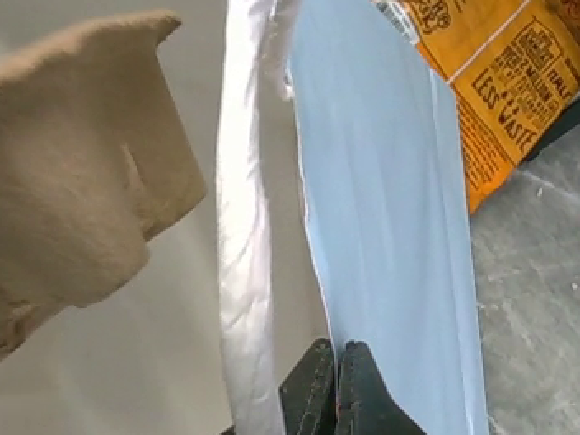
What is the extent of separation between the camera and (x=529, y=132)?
43.9 centimetres

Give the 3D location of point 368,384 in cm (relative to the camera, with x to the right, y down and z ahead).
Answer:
(1.4, 2.9, 11.1)

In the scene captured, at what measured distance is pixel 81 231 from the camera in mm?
134

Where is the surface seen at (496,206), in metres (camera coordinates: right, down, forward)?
(0.155, -0.008, 0.475)

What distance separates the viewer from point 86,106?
0.422 ft

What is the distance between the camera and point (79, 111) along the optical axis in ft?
0.42

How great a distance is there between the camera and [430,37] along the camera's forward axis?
0.41 m

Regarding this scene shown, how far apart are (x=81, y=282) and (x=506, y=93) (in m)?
0.36

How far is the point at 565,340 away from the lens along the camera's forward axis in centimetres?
46.5

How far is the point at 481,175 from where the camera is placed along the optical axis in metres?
0.43

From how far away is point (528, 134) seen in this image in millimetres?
438

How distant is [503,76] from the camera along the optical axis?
0.43 m

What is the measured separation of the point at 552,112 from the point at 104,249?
0.39m

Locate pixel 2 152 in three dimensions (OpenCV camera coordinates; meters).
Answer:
(-0.049, -0.011, 0.118)
